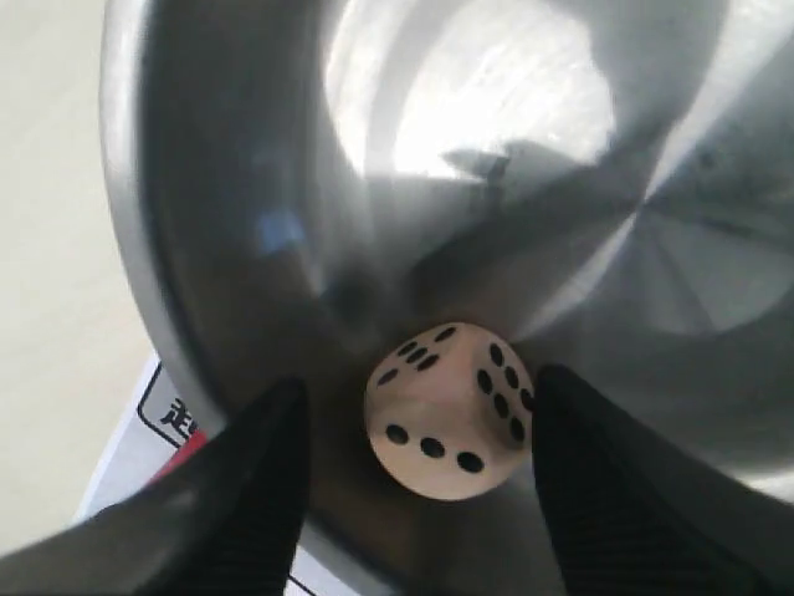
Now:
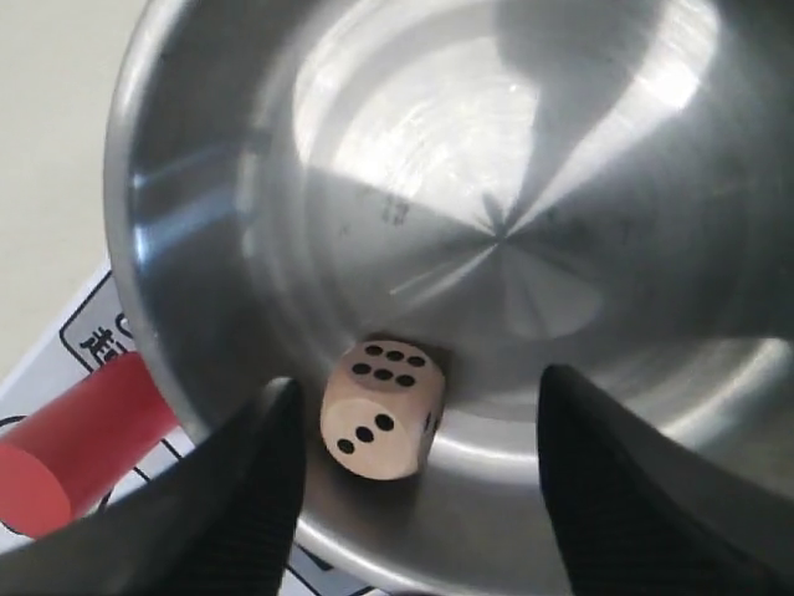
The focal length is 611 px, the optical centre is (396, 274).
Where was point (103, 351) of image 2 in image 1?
[186, 423]
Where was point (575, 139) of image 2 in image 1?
[726, 46]
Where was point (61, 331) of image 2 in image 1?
[139, 408]
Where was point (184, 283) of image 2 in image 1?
[240, 341]
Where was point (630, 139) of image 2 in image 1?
out of view
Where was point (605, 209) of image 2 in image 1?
[788, 136]
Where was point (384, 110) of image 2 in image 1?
[446, 72]
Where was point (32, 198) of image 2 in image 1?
[79, 269]
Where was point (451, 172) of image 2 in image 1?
[550, 133]
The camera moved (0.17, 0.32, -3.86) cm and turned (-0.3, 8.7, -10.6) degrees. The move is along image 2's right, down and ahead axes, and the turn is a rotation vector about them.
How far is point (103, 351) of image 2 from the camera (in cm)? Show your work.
Same point in image 1: (186, 423)
Lens distortion: small
With the camera's turn undone = (186, 423) rotated by (0.3, -8.7, 10.6) degrees = (50, 377)
Parallax in x = 50 - 103 = -53 px
Pixels from centre = 50 - 396 = -346 px
Depth = (focal length * move right - pixels from centre * move ahead) / parallax = (611 * 0.17 - (-346) * (-3.86)) / (-53) = (103.87 - 1335.56) / (-53) = -1231.69 / (-53) = 23.2 cm
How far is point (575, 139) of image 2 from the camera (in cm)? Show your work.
Same point in image 1: (726, 46)
Lens distortion: small
With the camera's turn undone = (726, 46) rotated by (0.3, -8.7, 10.6) degrees = (648, 110)
Parallax in x = 648 - 575 = 73 px
Pixels from centre = 648 - 396 = 252 px
Depth = (focal length * move right - pixels from centre * move ahead) / parallax = (611 * 0.17 - 252 * (-3.86)) / 73 = (103.87 - (-972.72)) / 73 = 1076.59 / 73 = 14.7 cm
